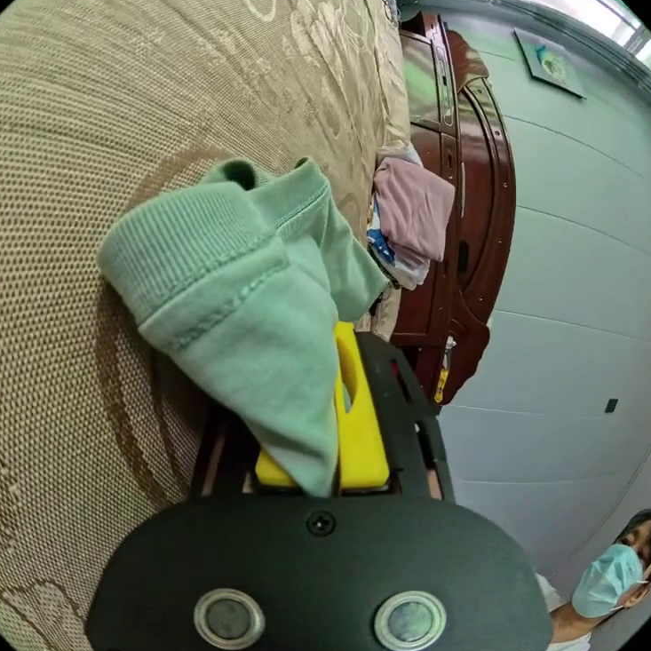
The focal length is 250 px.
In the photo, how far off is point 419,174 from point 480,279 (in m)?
0.789

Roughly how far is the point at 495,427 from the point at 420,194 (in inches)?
58.02

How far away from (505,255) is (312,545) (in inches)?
57.01

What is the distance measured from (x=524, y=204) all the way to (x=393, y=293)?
1.000 metres

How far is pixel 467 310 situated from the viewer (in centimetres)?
113.2

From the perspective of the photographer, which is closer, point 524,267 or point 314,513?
point 314,513

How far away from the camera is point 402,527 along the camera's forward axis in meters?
0.044

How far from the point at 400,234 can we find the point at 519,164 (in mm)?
1207

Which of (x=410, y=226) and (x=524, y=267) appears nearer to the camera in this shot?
(x=410, y=226)

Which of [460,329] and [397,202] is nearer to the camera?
[397,202]

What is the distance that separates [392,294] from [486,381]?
892mm

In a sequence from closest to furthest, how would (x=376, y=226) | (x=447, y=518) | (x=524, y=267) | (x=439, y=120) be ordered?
1. (x=447, y=518)
2. (x=376, y=226)
3. (x=439, y=120)
4. (x=524, y=267)

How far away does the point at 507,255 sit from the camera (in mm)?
1072

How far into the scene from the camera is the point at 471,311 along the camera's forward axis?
115.0 cm

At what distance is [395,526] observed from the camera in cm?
4.4

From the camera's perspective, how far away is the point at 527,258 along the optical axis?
1.072 meters

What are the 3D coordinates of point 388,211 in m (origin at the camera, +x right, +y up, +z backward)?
(0.150, 0.268, -0.549)

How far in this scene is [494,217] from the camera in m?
1.037

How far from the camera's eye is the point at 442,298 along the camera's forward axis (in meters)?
1.041

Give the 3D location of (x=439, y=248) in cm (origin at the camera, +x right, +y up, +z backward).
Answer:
(30.6, 20.8, -62.0)

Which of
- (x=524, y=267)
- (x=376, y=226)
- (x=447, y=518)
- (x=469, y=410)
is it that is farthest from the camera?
(x=469, y=410)

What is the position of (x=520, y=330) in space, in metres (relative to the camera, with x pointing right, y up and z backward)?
(1.088, -0.026, -1.155)

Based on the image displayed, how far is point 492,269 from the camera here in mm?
1097
